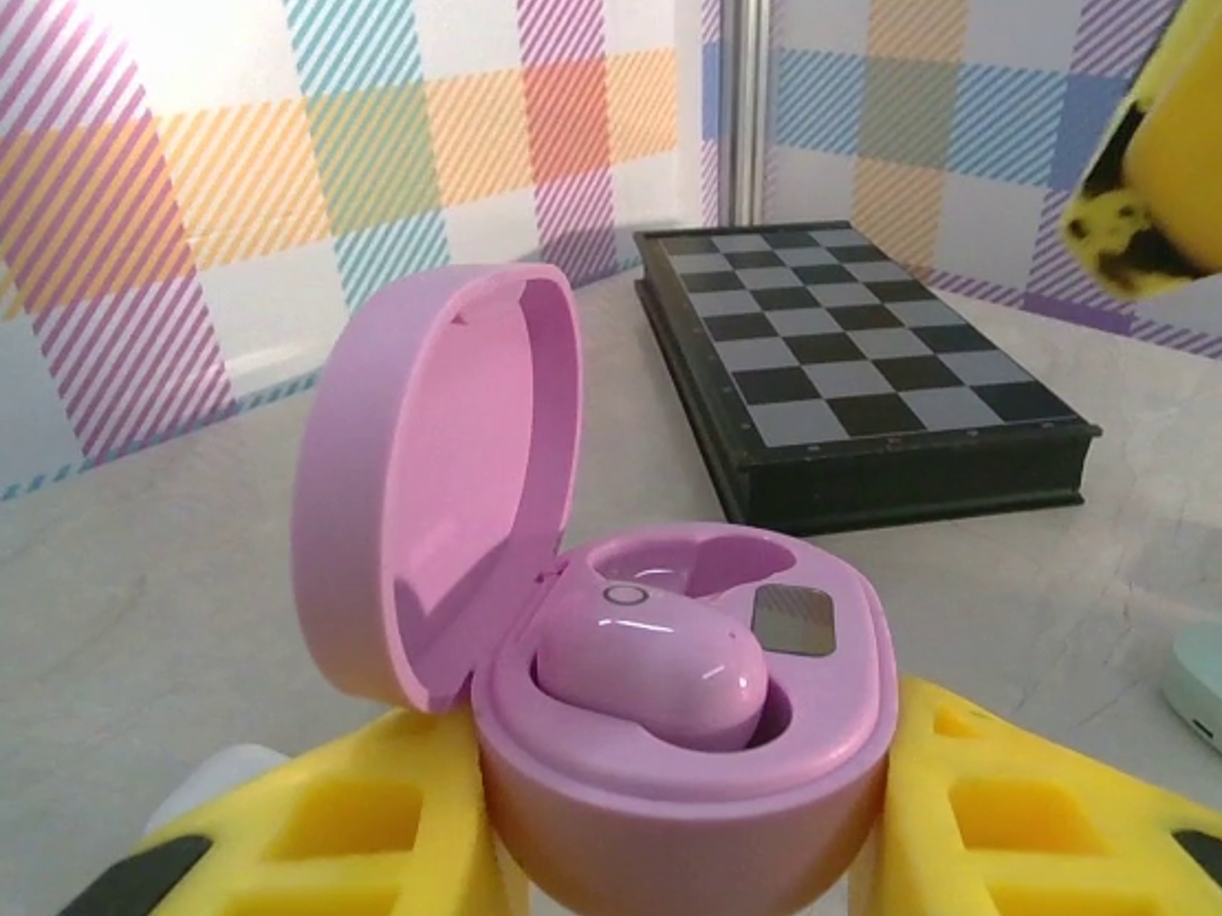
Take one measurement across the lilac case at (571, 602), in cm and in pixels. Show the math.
Physical span ~ 5.7 cm
Edges: (331, 362), (840, 871)
Span in pixels = sqrt((840 - 331)**2 + (871 - 362)**2) = 720 px
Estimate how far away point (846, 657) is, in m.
0.081
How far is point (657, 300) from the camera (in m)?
0.614
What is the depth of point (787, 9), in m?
0.788
